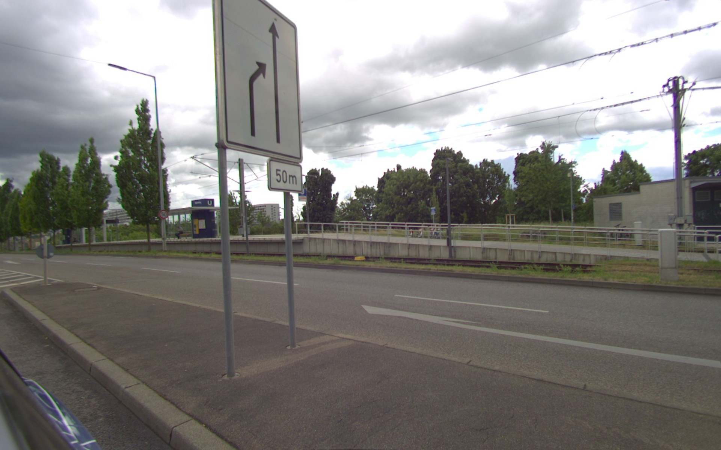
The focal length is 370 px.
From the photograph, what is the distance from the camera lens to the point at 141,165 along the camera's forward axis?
83.3 ft

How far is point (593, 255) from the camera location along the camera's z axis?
47.6 feet

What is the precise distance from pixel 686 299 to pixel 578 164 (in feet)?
86.5

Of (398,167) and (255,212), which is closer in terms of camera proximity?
(398,167)

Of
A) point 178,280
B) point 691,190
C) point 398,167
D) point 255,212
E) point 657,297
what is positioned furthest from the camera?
point 255,212

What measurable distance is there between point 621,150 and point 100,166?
174 feet

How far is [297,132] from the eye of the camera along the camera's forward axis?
4.36 meters

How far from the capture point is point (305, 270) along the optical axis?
1361 centimetres

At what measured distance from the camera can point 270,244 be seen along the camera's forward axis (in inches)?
1029

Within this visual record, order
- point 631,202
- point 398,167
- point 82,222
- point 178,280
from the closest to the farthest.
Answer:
1. point 178,280
2. point 631,202
3. point 82,222
4. point 398,167

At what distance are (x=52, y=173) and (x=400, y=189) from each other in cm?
3746

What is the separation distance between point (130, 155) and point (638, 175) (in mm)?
47277

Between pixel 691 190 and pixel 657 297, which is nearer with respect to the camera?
pixel 657 297

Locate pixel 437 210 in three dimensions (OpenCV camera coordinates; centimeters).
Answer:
(849, -130, 3862)

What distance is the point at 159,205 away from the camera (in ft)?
84.7

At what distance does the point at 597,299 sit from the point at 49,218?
1871 inches

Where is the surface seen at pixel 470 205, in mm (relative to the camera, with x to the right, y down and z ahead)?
(13521, -2050, 43962)

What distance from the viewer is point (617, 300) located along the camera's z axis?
708 centimetres

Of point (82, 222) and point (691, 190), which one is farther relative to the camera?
point (82, 222)

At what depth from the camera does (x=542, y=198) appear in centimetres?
2912

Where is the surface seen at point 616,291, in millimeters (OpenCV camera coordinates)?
(5623, 1417, 8044)

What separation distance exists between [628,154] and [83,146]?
54.6 meters

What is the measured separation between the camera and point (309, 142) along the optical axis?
14.2ft
